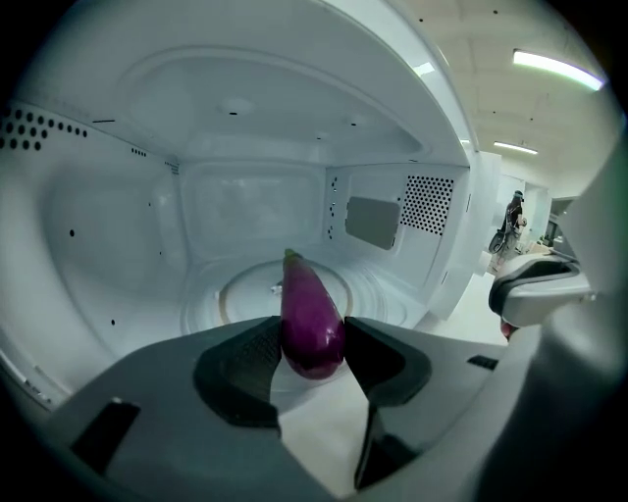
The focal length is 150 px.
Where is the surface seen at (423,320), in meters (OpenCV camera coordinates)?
(0.186, 0.124, 0.200)

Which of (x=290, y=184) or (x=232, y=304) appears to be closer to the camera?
(x=232, y=304)

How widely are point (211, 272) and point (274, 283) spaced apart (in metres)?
0.12

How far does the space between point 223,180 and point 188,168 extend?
0.205 ft

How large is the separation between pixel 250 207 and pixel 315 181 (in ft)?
0.49

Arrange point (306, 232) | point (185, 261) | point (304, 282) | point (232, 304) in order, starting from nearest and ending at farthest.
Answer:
point (304, 282)
point (232, 304)
point (185, 261)
point (306, 232)

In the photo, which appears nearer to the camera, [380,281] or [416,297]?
[416,297]

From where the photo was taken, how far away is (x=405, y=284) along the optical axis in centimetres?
19.4

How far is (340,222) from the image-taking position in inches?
12.16

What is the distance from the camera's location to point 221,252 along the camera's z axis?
26.3 cm

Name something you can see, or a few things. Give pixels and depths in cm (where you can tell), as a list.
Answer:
- eggplant (311,308)
- microwave (245,207): 26.5 cm

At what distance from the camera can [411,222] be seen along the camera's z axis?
177mm

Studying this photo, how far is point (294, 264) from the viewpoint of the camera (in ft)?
0.42

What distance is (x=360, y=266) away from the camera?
0.853 feet

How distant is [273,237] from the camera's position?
313mm

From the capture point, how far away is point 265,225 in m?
0.30

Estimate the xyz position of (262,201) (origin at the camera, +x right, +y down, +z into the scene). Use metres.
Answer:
(-0.100, -0.090, 0.278)

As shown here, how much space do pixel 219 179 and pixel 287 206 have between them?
0.471ft
